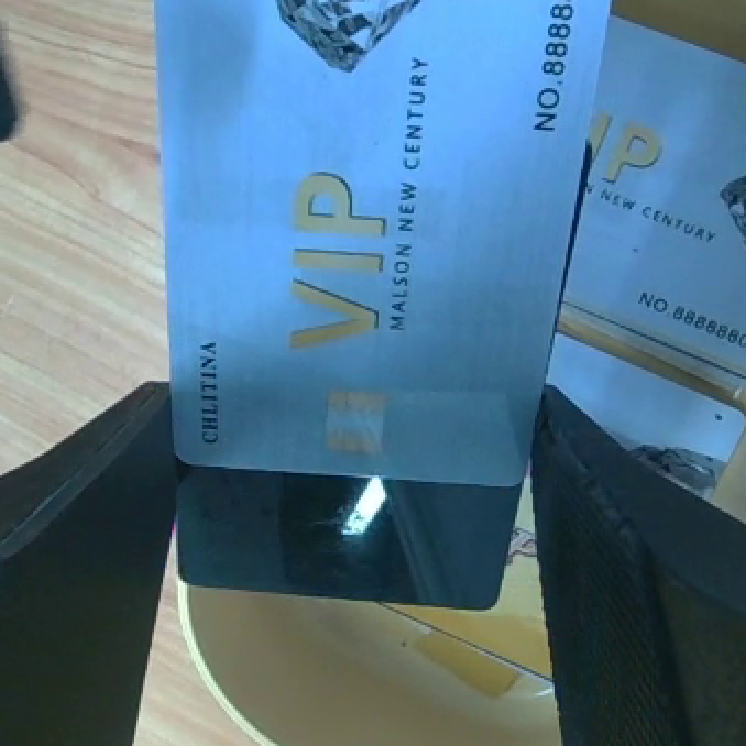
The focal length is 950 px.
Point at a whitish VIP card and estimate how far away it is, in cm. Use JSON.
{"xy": [386, 1], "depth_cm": 11.1}
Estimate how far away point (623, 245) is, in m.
0.188
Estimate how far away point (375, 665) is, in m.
0.230
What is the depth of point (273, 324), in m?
0.131
